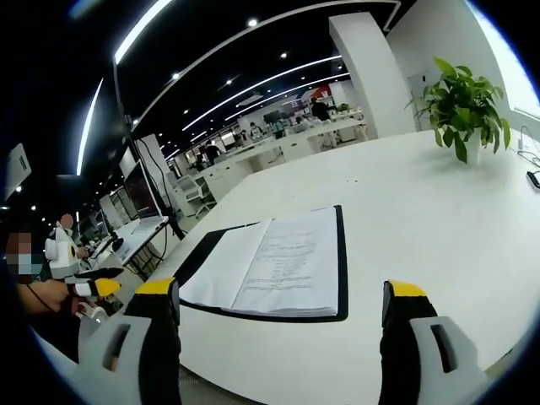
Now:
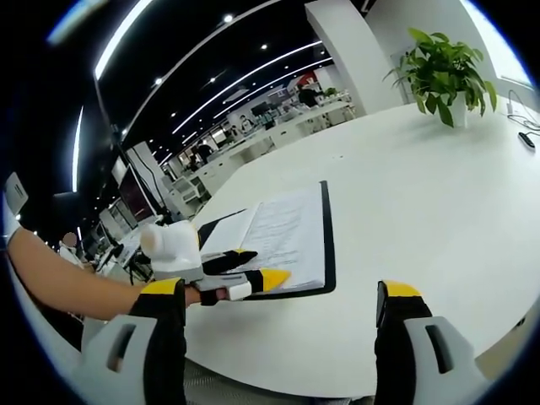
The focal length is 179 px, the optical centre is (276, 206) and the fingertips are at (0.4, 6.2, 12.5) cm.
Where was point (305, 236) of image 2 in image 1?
[319, 262]
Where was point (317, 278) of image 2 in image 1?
[330, 306]
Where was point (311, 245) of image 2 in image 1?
[325, 272]
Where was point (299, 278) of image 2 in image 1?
[312, 303]
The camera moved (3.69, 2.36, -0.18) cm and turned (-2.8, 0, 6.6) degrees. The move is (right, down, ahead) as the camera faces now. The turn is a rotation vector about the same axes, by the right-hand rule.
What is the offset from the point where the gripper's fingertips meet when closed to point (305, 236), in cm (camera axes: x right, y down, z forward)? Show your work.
In image 1: (319, 262)
Lens distortion: too large to triangulate
Depth by eye ≈ 31.2 cm
Right of the camera ≈ 5.1 cm
Down from the camera ≈ 5.4 cm
Offset = (right, down, depth) - fingertips = (5.1, 5.4, 31.2) - (0.4, 6.2, 12.5) = (4.7, -0.8, 18.7) cm
If I closed now, would that point be between the fingertips? no
